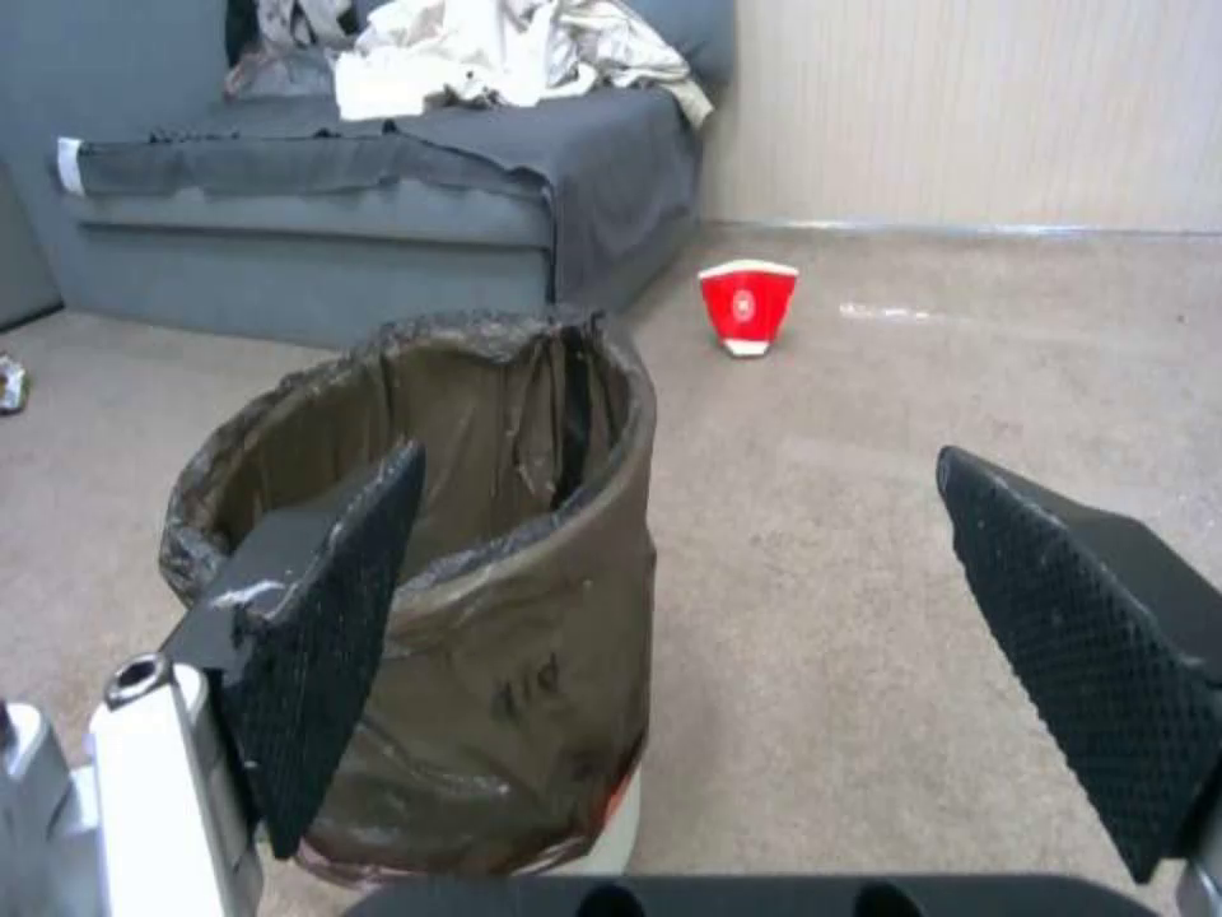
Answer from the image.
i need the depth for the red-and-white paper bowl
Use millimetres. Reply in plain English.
It's roughly 976 mm from the lens.
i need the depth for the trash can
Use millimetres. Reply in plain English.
Looks like 293 mm.
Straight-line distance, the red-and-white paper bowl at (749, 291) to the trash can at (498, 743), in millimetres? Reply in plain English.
About 795 mm, straight-line.
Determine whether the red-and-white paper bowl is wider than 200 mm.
no
